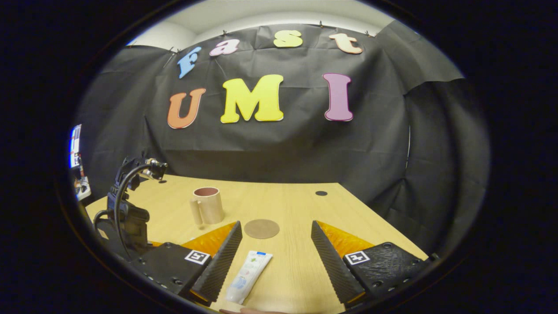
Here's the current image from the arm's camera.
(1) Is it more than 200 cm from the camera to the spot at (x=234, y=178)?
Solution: no
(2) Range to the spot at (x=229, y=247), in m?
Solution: 0.089 m
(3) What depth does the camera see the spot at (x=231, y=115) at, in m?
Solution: 0.715 m
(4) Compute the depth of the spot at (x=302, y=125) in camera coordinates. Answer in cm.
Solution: 65.7 cm
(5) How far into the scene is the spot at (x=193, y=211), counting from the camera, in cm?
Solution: 28.6 cm
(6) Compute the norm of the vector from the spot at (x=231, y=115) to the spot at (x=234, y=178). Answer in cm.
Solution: 39.2 cm
